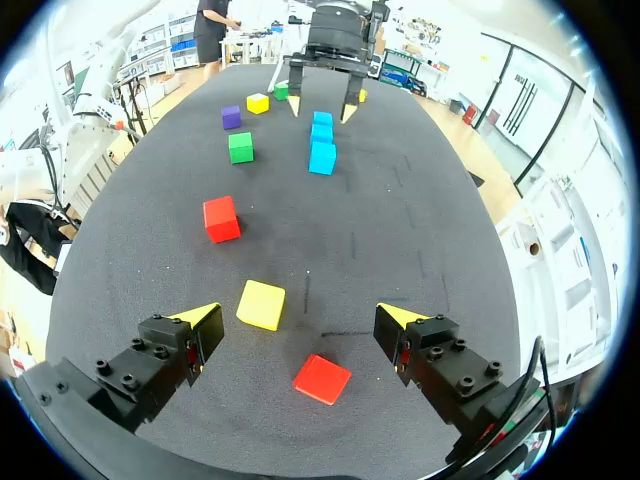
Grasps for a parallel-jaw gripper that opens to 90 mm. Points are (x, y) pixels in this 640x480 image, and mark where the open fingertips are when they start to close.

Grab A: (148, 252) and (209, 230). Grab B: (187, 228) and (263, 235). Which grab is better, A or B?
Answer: B

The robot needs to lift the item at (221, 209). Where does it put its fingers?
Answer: [[200, 230], [248, 219]]

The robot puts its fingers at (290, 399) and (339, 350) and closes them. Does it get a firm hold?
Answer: Yes

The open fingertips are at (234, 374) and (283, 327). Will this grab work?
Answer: No

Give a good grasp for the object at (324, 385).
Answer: [[289, 361], [346, 390]]

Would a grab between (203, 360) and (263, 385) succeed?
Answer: No

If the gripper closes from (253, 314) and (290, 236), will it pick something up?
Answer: No

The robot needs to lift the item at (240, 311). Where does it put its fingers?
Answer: [[233, 301], [294, 317]]

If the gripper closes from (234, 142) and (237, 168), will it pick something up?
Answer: Yes

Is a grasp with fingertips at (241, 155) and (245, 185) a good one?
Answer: No

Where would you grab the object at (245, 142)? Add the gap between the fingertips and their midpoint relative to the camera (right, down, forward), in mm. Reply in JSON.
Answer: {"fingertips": [[223, 156], [260, 151]], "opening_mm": 51, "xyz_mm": [-88, -108, 263]}

